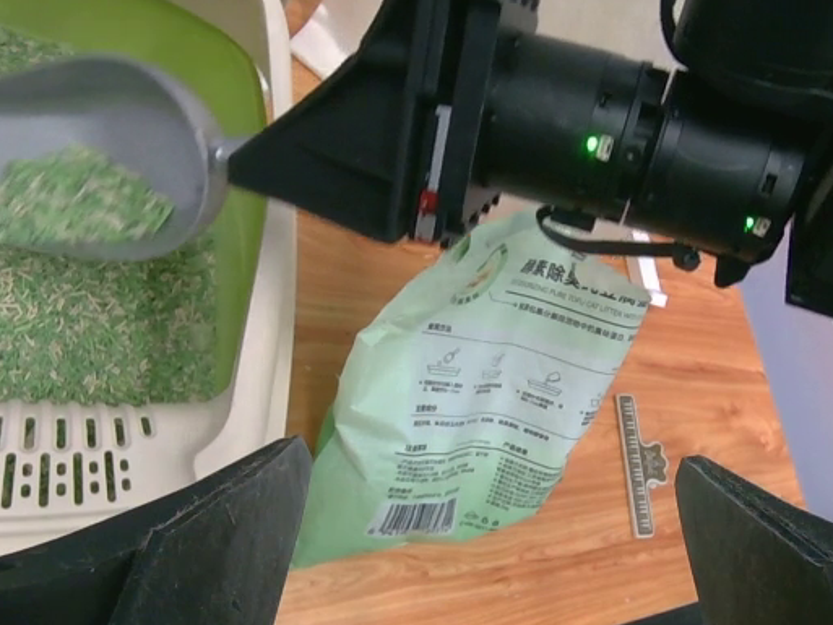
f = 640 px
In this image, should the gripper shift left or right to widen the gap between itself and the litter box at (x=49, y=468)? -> Right.
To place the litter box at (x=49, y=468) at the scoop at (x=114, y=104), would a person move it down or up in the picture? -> Up.
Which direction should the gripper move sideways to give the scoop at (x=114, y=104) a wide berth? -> Right.
